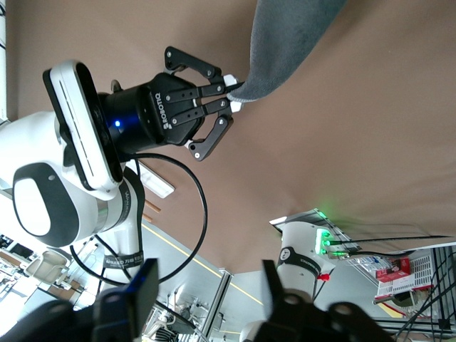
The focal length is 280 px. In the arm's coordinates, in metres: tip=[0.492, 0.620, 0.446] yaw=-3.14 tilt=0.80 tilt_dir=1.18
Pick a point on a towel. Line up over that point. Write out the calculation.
Towel: pixel (285, 42)
Going straight down, the gripper lands at: (300, 64)
Gap right in the picture ≈ -0.021 m
Gap up in the picture ≈ 0.028 m
Picture right, in the arm's axes = (cos(yaw), sin(yaw)) = (cos(-3.14), sin(-3.14)) = (-1.000, -0.002)
Picture up, in the arm's axes = (-sin(yaw), cos(yaw)) = (0.002, -1.000)
Move = gap right × picture right + gap up × picture up = -0.021 × (-1.000, -0.002) + 0.028 × (0.002, -1.000) = (0.021, -0.028) m
New position = tip + move = (0.492, 0.620) + (0.021, -0.028) = (0.513, 0.592) m
Distance to move = √(0.021² + (-0.028)²) = 0.035 m
Lined up before the move (within 0.02 m)? 0.035 ≥ 0.02, so no
